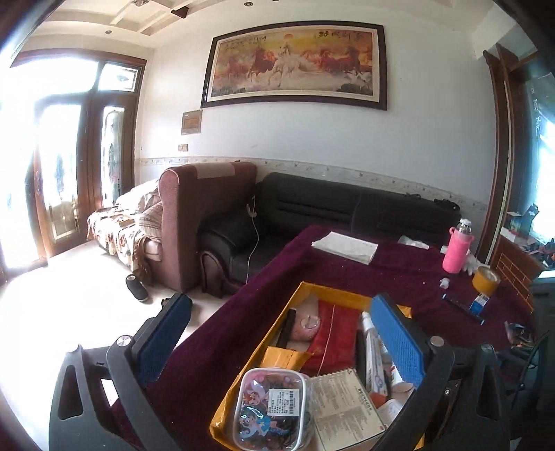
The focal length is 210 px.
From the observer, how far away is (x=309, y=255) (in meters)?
0.593

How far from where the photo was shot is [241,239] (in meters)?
1.401

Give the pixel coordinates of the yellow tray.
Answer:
(239, 375)

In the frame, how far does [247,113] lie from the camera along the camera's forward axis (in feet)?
6.006

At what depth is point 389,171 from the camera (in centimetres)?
158.5

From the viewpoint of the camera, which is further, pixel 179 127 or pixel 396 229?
pixel 179 127

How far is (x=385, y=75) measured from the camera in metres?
1.295

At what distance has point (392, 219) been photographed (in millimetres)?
1451

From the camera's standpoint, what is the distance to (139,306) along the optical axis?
120.9cm

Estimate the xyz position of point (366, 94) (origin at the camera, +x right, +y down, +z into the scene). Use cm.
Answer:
(75.3, -120.0, 142.1)

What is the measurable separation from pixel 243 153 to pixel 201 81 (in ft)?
3.650

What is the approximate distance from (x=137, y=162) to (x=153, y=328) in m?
3.338

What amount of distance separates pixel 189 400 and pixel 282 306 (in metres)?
0.243

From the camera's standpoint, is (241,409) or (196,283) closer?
(241,409)

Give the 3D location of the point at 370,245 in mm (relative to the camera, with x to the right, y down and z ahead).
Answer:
(321, 39, 693)

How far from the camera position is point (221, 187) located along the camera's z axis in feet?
4.879

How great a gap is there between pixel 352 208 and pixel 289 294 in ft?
4.228

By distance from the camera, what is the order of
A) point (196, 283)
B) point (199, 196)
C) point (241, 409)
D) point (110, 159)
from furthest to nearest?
point (110, 159) → point (196, 283) → point (199, 196) → point (241, 409)
